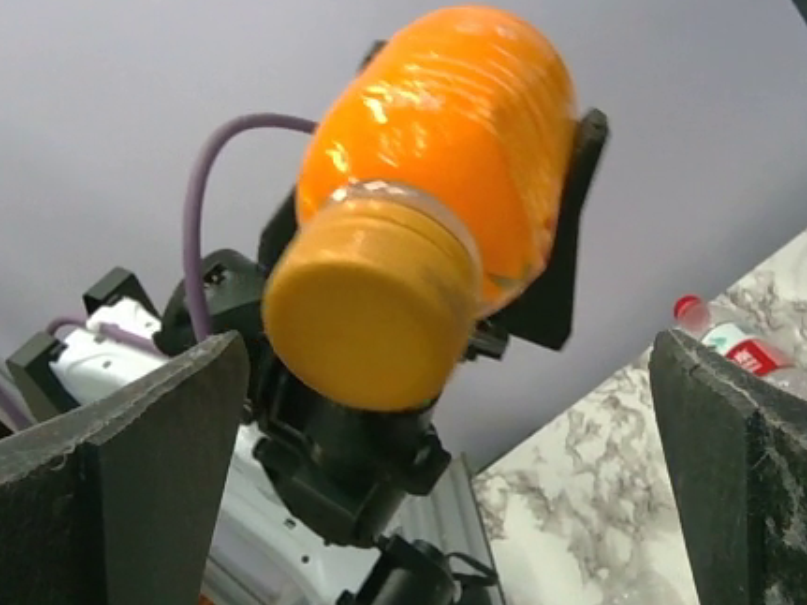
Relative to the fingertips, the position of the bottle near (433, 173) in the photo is higher.
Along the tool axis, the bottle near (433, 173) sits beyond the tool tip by 3.1 cm.
